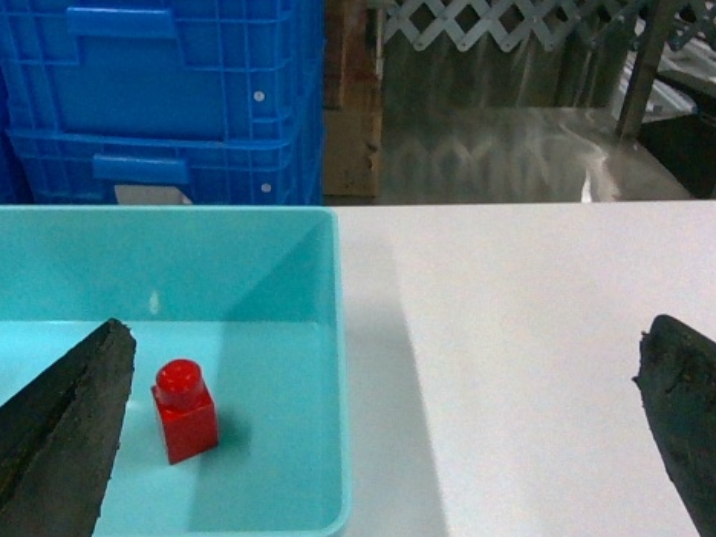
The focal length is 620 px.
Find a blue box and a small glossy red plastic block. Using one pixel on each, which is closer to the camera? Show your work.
Blue box: at (106, 60), depth ≈ 61.9 cm
Small glossy red plastic block: at (184, 403), depth ≈ 35.3 cm
Comparison: 35.3 < 61.9
Answer: small glossy red plastic block
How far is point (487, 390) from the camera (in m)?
0.426
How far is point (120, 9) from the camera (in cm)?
58.3
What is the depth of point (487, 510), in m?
0.351
